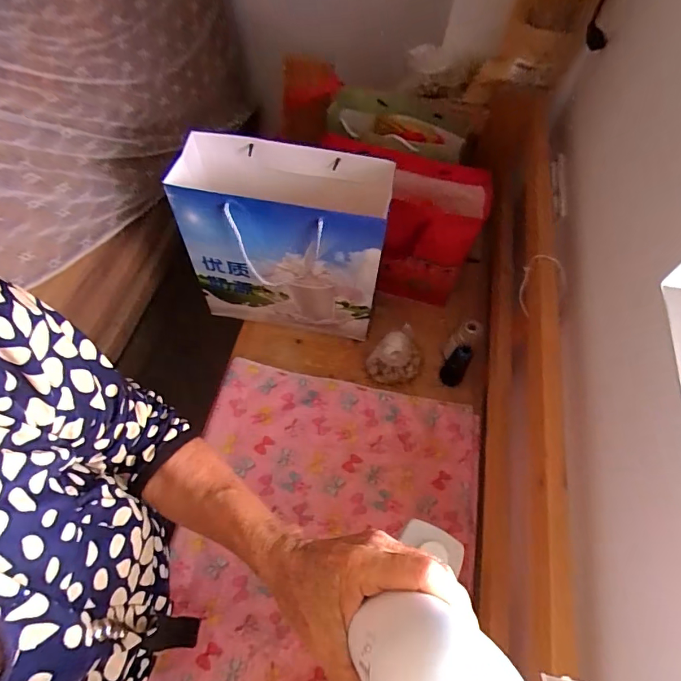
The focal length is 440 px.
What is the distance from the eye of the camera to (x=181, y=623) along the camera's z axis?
53.6cm

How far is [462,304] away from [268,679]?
76.1cm

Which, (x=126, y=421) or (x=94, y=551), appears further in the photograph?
(x=126, y=421)

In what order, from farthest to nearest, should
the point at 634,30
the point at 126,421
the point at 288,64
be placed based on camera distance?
the point at 288,64 → the point at 634,30 → the point at 126,421

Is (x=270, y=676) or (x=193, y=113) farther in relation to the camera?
(x=193, y=113)

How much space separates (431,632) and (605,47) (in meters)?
0.977

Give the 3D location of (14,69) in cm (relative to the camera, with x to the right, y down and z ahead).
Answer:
(-40.7, -33.8, 55.4)

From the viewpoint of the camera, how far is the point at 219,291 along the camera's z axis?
85.0cm

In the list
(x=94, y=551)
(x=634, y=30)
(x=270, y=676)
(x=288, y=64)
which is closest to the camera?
(x=94, y=551)

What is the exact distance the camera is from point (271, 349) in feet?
2.900

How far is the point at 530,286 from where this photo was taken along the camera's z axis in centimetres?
67.3

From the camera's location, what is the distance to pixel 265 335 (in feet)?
2.957

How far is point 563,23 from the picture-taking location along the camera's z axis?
752 millimetres

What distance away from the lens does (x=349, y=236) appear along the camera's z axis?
0.660 meters

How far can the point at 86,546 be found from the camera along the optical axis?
0.902ft

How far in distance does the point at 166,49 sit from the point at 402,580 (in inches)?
41.14

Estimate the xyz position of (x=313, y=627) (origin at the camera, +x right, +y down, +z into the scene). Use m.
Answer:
(-0.016, 0.172, 0.265)

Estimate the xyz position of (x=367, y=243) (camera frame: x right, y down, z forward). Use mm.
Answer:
(40, -146, 663)

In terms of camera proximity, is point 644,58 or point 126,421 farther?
point 644,58

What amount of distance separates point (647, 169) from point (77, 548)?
50.84 inches

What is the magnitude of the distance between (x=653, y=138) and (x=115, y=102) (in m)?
1.092

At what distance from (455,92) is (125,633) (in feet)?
3.221

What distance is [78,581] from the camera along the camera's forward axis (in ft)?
0.874
